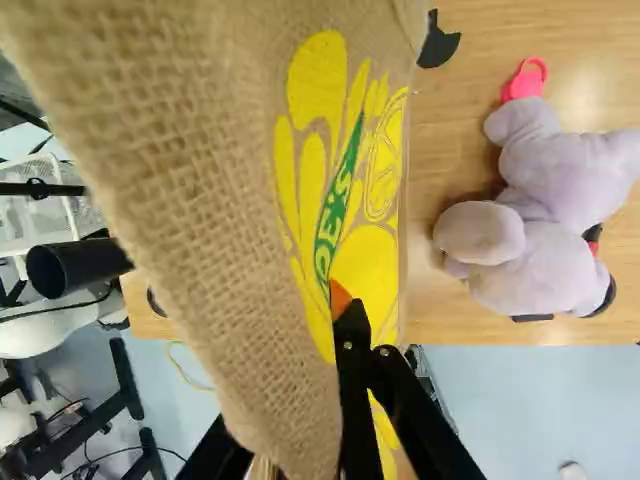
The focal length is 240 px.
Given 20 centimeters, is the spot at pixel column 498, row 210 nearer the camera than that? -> no
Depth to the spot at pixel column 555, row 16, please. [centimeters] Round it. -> 33 centimeters
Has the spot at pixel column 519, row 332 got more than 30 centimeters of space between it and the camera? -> yes
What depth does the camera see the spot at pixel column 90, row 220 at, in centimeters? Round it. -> 54 centimeters
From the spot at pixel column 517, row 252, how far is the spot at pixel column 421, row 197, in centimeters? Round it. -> 18 centimeters
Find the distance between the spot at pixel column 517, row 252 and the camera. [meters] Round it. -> 0.25 meters
